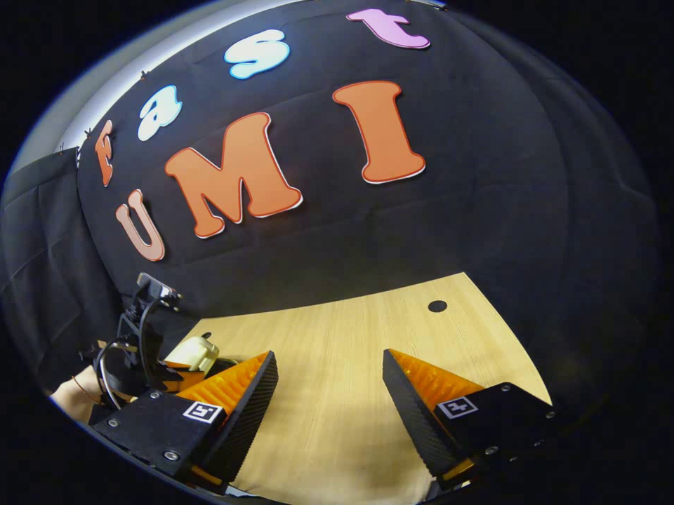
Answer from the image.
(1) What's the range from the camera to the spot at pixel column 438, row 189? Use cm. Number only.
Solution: 51.6
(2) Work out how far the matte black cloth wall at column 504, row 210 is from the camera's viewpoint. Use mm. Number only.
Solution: 516
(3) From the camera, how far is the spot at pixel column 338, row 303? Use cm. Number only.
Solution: 70.7
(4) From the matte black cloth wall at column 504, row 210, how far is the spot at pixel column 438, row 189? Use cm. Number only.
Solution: 23.5
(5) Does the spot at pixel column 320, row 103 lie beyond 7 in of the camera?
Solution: yes
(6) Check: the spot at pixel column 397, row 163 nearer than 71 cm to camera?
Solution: yes
